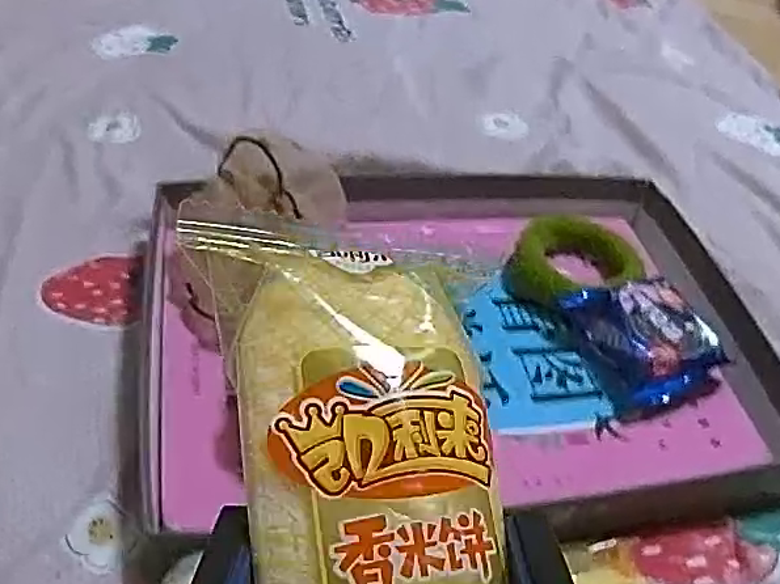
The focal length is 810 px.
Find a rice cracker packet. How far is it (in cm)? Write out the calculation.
Location: (371, 485)
Endpoints: (254, 547), (502, 522)
Apparent size = sqrt((502 - 254)^2 + (547 - 522)^2) = 249 px
Real size: about 3.5 cm
Distance from the camera = focal length * real size / apparent size = 810 * 3.5 / 249 = 11.4 cm
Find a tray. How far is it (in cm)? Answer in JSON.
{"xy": [560, 466], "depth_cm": 35.3}
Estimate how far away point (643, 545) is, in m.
0.326
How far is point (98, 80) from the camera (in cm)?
55.7
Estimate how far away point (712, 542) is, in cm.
33.1
